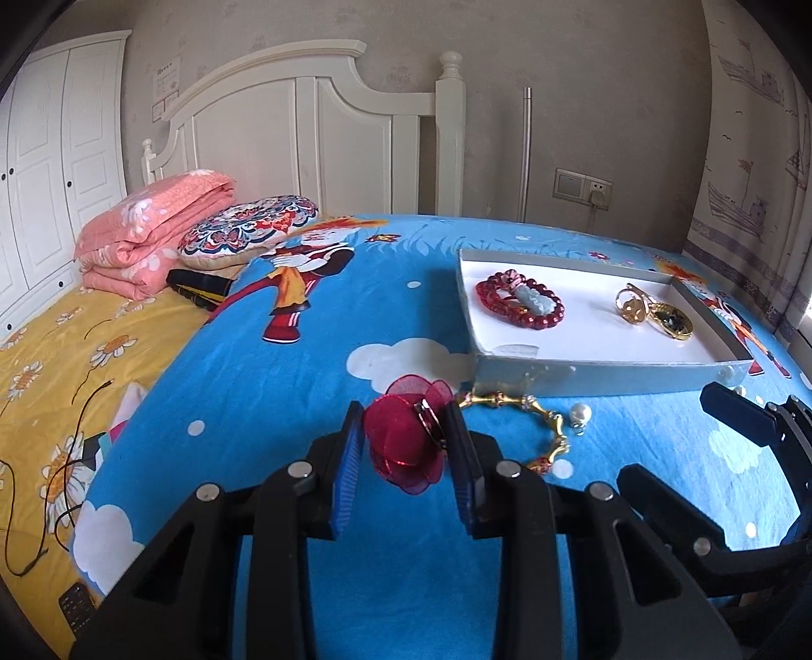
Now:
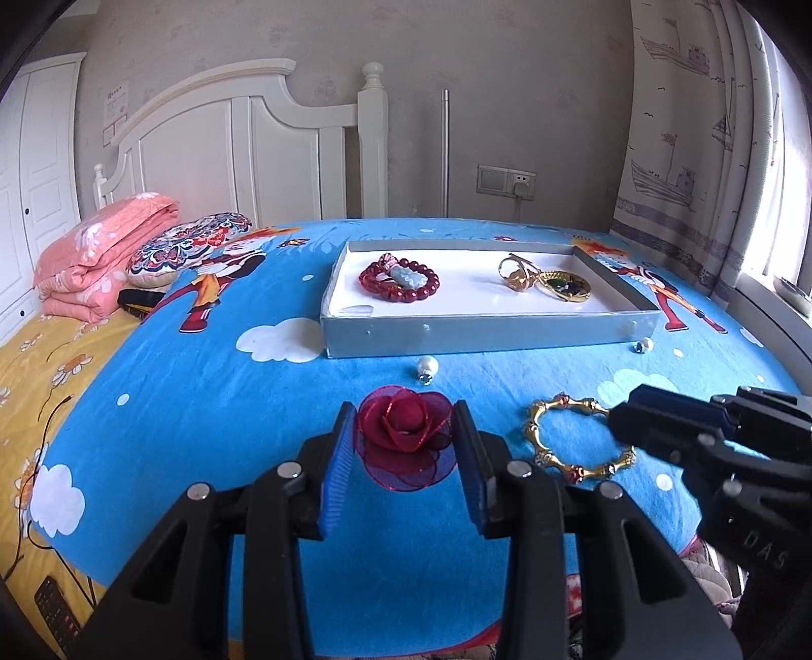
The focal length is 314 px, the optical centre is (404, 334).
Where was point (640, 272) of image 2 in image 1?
[719, 304]
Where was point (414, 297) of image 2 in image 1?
[544, 325]
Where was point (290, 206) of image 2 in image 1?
[358, 193]
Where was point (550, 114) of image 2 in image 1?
[628, 123]
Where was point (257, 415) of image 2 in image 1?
hidden
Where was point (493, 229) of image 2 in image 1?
[583, 242]
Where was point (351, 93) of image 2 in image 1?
[426, 82]
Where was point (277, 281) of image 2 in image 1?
[378, 285]
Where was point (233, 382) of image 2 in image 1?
hidden
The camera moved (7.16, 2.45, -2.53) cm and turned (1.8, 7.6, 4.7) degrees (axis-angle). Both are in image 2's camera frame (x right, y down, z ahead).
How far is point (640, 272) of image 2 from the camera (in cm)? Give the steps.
In image 1: (719, 304)
Lens distortion: too large to triangulate
Depth ≈ 39.5 cm
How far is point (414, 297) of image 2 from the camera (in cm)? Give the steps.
In image 1: (544, 325)
Lens distortion: too large to triangulate
Depth ≈ 27.5 cm
